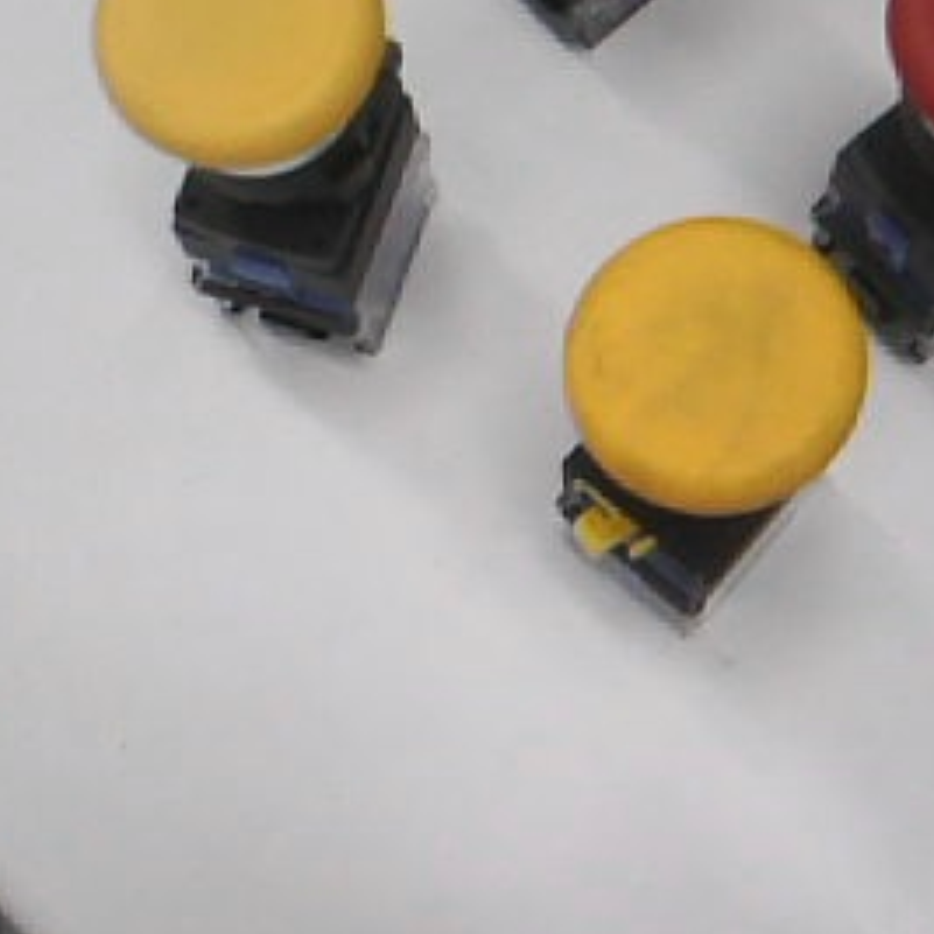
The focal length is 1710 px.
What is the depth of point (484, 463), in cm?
28.8
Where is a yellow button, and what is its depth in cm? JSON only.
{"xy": [243, 15], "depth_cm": 22.4}
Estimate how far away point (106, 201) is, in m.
0.300
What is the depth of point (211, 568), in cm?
28.5
